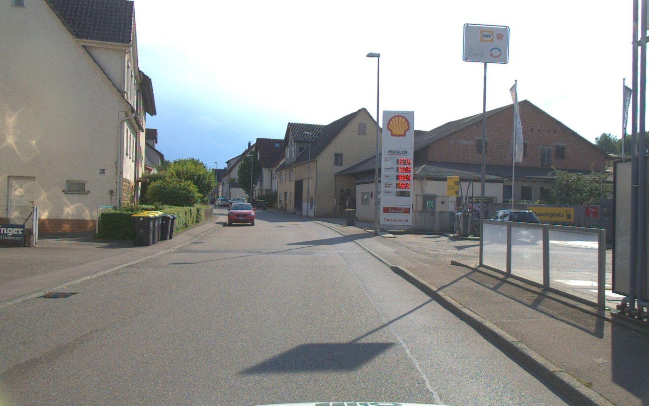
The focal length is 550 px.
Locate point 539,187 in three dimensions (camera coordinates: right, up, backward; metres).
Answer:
(15.42, 0.85, -40.14)

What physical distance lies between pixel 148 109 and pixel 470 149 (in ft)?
85.5

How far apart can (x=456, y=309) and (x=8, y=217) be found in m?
20.6

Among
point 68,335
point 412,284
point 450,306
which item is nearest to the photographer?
point 68,335

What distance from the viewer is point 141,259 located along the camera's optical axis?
592 inches

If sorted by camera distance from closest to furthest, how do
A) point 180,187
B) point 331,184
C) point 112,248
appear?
point 112,248, point 180,187, point 331,184

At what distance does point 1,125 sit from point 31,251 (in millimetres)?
8646

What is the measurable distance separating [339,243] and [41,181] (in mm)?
12427

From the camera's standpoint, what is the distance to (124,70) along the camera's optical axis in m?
23.2

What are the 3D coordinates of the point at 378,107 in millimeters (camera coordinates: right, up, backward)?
(2265, 4090, -25436)

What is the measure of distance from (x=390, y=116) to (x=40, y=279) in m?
21.5

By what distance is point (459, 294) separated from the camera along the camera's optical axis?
28.2 ft

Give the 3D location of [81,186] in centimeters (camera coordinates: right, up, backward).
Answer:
(-1044, 51, -2293)

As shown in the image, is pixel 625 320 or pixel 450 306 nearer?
pixel 625 320

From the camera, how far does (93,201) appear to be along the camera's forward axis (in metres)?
22.9

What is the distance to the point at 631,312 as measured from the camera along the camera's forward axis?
6.57 meters

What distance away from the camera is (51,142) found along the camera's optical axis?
22.4m

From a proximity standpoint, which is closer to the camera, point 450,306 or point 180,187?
point 450,306

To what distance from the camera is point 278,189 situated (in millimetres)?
76134

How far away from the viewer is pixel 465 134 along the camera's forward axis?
46.4 metres

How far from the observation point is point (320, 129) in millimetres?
69251

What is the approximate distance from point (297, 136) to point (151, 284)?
187 ft

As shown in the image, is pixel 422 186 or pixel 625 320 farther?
pixel 422 186
